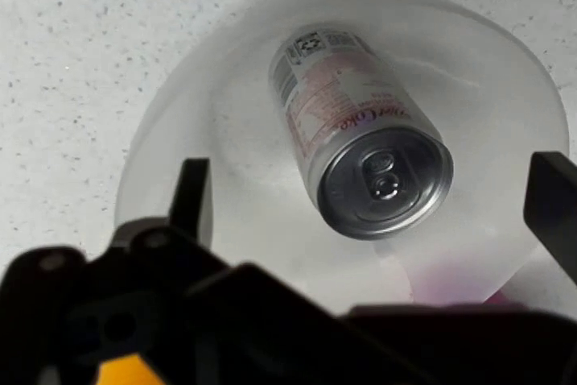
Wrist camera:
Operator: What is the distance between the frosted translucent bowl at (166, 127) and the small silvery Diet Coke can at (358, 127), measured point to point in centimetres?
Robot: roughly 7.6 cm
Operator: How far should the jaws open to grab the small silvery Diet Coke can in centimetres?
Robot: Best guess: 5.1 cm.
